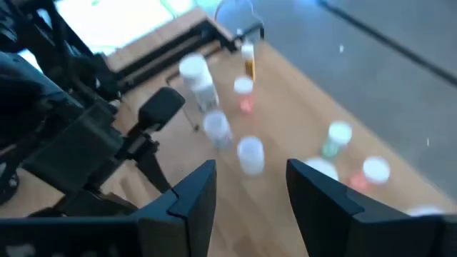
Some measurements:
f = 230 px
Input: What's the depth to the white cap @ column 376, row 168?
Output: approximately 247mm
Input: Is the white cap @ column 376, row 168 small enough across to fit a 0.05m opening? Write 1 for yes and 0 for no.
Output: 1
